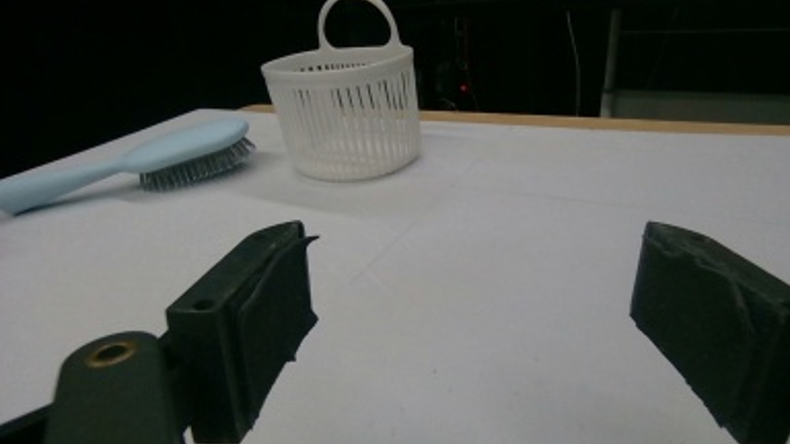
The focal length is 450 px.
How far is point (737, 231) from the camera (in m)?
0.266
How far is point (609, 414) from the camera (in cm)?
17.1
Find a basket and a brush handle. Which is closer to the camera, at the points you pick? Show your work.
Basket: at (344, 97), depth ≈ 34.0 cm
Brush handle: at (31, 190), depth ≈ 39.1 cm
Depths: 34.0 < 39.1
Answer: basket
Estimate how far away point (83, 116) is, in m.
1.070
